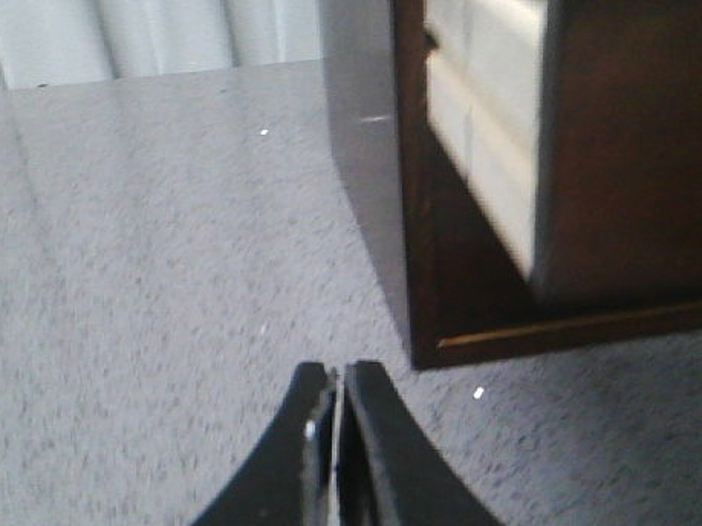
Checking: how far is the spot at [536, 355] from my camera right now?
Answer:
Roughly 329 millimeters.
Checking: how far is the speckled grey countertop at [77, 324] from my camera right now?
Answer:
Roughly 375 millimeters.
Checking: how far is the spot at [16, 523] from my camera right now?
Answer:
Roughly 272 millimeters.
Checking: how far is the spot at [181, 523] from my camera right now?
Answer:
Roughly 267 millimeters.
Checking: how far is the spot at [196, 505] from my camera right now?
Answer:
Roughly 273 millimeters.
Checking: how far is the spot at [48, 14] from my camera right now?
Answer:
Roughly 690 millimeters.
